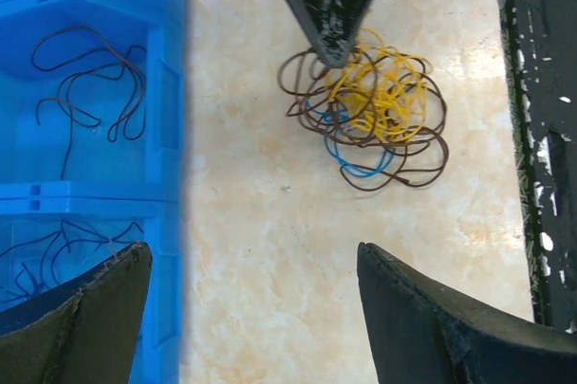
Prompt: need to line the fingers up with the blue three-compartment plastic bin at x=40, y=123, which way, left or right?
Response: left

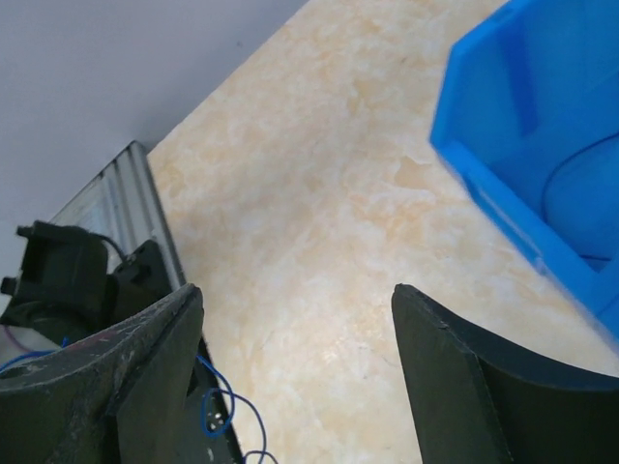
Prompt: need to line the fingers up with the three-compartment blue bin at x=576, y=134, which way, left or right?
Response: right

